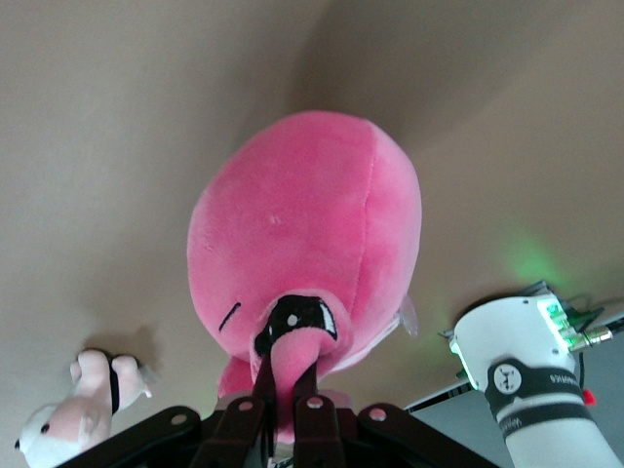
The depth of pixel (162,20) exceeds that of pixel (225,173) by 0.09 m.
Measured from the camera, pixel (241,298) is 0.18 m away.
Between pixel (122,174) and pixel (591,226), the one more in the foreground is pixel (122,174).
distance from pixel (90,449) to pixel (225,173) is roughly 0.14 m
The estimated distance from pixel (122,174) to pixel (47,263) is 0.20 m.
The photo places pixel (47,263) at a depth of 0.48 m.
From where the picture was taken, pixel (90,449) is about 0.10 m away.
